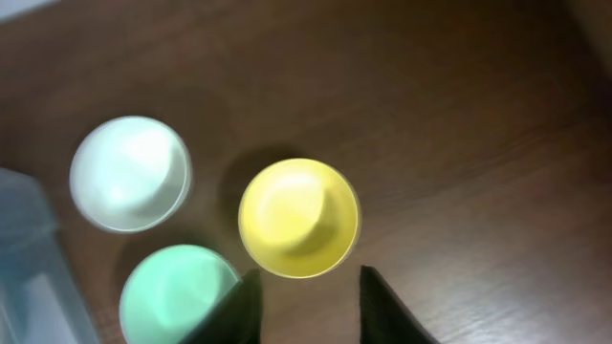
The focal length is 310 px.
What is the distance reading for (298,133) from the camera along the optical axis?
1.234 ft

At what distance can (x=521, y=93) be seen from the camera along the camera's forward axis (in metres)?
0.387

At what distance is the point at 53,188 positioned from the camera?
1.194 feet

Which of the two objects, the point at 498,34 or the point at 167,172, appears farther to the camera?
the point at 498,34

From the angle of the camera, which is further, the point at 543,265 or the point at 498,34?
the point at 498,34

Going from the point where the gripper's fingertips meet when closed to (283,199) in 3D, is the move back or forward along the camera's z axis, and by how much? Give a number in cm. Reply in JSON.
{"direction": "forward", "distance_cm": 26.7}

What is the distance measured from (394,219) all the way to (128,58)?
0.384 metres

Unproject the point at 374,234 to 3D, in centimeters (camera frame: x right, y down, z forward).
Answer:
(8.2, 7.4, 35.8)

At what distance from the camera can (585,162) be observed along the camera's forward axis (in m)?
0.373

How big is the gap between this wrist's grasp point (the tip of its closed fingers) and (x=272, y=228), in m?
0.266

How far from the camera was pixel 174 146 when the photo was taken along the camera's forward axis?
1.186 ft

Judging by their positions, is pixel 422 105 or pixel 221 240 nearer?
pixel 221 240

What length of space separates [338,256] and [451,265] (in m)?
0.137

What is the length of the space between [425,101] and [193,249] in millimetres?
324

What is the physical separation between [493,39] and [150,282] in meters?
0.502

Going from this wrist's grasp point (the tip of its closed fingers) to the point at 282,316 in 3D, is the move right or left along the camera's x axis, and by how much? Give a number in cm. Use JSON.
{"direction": "left", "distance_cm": 2.3}

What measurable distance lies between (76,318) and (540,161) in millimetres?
566

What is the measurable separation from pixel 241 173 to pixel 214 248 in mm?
92

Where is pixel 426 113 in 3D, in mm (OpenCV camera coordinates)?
(153, -71, 381)

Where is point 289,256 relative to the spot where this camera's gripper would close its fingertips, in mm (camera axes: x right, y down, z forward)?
(-15, 61, 251)

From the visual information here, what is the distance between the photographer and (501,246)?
357 millimetres

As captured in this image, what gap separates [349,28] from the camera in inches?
15.69

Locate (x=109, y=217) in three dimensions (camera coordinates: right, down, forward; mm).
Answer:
(-210, 50, 334)

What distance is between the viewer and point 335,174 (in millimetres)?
334

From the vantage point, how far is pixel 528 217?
363 mm
